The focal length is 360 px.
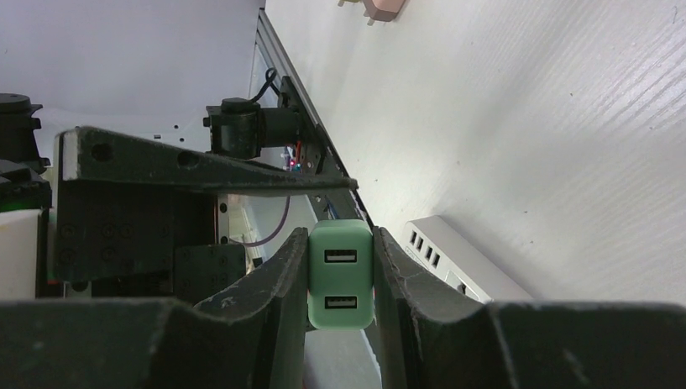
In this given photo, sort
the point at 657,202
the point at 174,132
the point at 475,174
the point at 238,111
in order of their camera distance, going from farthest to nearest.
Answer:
the point at 174,132 → the point at 238,111 → the point at 475,174 → the point at 657,202

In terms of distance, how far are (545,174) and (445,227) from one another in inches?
3.95

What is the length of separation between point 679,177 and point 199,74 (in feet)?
2.706

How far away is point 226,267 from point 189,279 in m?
0.024

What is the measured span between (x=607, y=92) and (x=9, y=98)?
61.1cm

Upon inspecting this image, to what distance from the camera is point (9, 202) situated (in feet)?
0.704

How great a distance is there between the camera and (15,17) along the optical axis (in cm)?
59.5

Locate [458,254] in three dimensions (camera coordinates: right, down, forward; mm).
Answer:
(89, 46, 281)

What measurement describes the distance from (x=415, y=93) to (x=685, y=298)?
238 mm

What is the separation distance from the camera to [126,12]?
0.649 metres

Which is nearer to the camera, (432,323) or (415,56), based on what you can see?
(432,323)

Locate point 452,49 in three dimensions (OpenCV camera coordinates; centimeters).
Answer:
(8.8, -11.6, 28.8)

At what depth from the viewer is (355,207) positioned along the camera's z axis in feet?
1.505

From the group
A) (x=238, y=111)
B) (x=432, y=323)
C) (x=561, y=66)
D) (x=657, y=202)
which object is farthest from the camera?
(x=238, y=111)

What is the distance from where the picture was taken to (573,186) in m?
0.216

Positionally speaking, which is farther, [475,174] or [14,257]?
[475,174]

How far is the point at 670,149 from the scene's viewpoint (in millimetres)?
173

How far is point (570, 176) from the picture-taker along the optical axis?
217 mm

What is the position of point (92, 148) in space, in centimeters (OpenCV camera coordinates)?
(-9.8, -1.8, 14.1)

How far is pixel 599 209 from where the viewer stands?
0.670 ft

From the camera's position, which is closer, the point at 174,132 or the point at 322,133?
the point at 322,133

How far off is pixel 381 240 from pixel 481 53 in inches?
8.09

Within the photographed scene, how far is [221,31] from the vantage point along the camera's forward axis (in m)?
0.739
